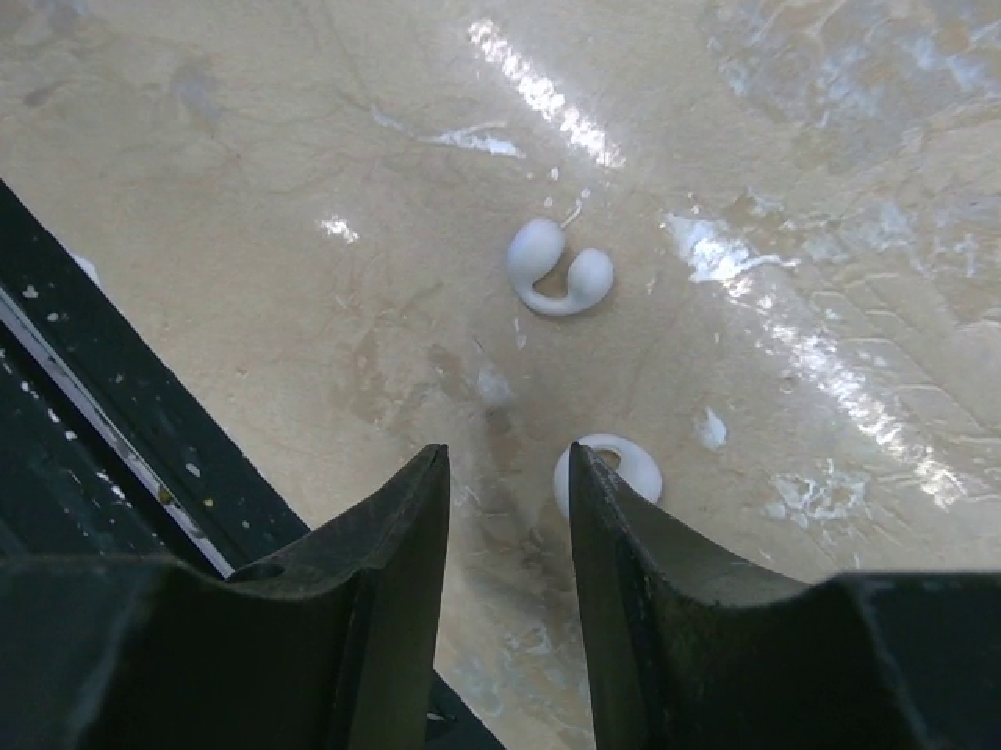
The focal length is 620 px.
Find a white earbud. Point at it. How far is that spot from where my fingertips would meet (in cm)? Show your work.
Where the fingertips would meet: pixel (507, 458), depth ~ 14.9 cm
White earbud: pixel (534, 253), depth ~ 15.6 cm
Ahead = object depth - fingertip depth = 15.6 - 14.9 = 0.7 cm
Right of the fingertips ~ 0.7 cm
Down from the fingertips ~ -5.1 cm
Straight-line distance = sqrt(ahead**2 + right**2 + down**2) = sqrt(0.7**2 + 0.7**2 + (-5.1)**2) = 5.2 cm
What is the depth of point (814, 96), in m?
0.152
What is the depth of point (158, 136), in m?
0.191
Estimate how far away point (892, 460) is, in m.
0.153
